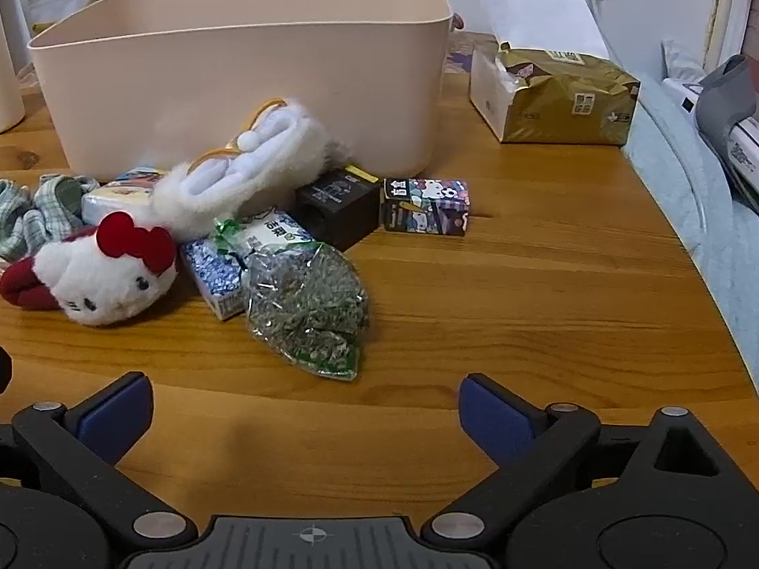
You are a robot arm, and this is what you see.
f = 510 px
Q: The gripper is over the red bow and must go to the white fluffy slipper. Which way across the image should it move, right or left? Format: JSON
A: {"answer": "right"}
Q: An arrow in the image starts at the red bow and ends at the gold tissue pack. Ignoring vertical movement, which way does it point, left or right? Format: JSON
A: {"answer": "right"}
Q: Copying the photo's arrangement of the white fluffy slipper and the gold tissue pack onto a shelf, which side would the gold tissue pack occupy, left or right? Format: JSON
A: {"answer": "right"}
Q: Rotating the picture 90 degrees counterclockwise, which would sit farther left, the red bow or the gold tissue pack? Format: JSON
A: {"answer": "the gold tissue pack"}
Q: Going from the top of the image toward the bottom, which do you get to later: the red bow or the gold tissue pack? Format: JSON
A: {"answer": "the red bow"}
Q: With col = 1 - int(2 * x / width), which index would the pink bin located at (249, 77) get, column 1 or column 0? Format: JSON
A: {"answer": "column 1"}
